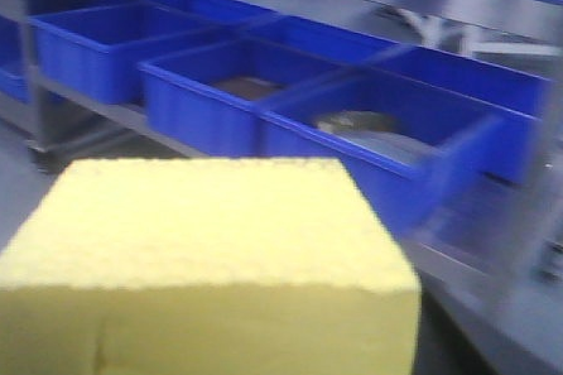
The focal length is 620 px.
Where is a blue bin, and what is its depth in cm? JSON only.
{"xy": [91, 48], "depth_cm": 164.0}
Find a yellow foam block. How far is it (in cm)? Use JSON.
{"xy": [201, 316], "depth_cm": 7.6}
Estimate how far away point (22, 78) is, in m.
2.07
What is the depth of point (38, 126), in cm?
203.7
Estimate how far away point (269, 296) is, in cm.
7.5
